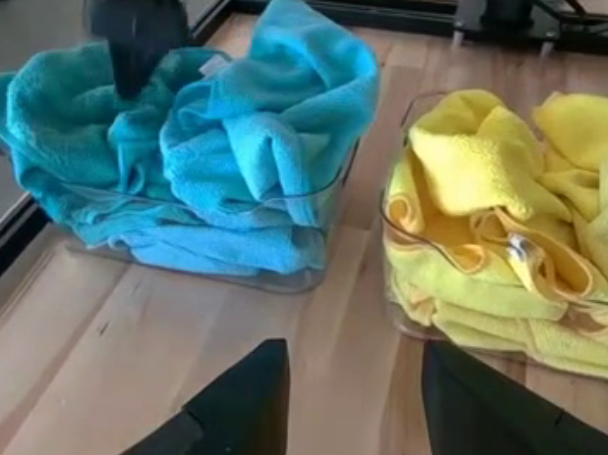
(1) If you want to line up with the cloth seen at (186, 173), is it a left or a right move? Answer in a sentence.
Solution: In this image, the cloth seen at (186, 173) sits on the gripper's left.
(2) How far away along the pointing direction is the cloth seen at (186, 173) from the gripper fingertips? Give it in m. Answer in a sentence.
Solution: In the pointing direction, the distance still to close between the jaws and the cloth seen at (186, 173) is 0.266 m.
